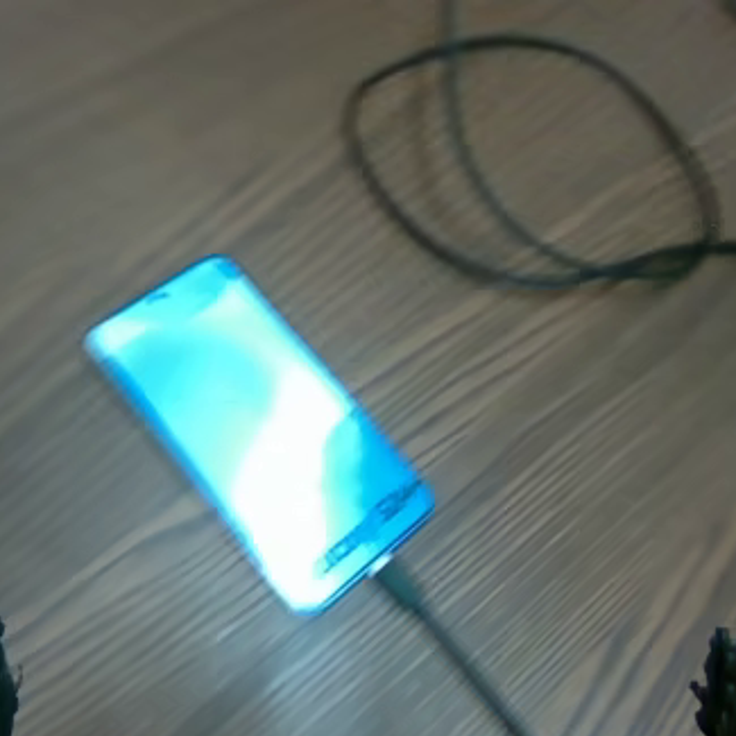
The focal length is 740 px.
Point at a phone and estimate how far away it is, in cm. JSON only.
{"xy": [313, 488], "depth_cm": 31.5}
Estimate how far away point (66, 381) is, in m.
0.323
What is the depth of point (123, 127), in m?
0.377
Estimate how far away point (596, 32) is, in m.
0.460
